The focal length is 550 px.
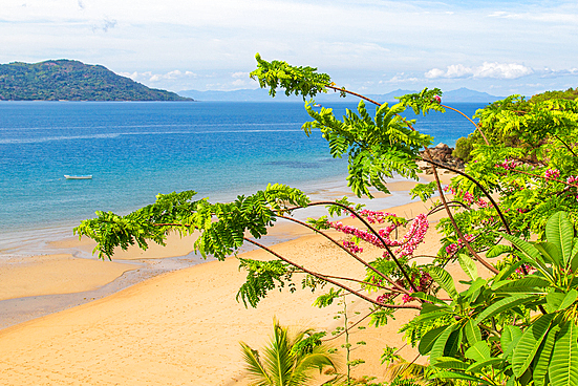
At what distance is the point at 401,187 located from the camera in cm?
3816

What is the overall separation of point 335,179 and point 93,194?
16.0 metres

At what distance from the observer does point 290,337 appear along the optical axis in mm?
9988

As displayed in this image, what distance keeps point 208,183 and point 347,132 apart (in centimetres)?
3574

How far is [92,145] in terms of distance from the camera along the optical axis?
65.9 m

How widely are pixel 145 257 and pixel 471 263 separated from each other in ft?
70.9

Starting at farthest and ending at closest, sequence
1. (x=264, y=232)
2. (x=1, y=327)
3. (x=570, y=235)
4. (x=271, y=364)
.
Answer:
1. (x=1, y=327)
2. (x=271, y=364)
3. (x=264, y=232)
4. (x=570, y=235)

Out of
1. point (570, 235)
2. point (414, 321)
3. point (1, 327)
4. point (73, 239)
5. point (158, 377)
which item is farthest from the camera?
point (73, 239)

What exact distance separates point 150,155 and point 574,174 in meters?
54.4

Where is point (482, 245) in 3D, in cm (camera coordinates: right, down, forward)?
(142, 38, 398)

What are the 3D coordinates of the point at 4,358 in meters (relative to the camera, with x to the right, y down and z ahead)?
(-6.16, 3.55, 13.08)

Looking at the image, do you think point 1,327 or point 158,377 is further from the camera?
point 1,327

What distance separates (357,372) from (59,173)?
128 feet

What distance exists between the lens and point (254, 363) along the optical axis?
855 centimetres

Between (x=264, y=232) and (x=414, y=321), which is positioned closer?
(x=414, y=321)

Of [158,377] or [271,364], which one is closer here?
[271,364]

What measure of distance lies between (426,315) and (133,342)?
1237 cm

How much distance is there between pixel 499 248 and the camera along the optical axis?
2.30 m

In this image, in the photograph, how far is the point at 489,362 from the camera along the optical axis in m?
1.89

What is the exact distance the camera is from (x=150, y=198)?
33196mm

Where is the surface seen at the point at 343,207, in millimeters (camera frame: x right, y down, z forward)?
(345, 82, 3433)

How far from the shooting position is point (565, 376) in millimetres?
1580

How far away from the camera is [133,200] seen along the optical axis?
3292 cm
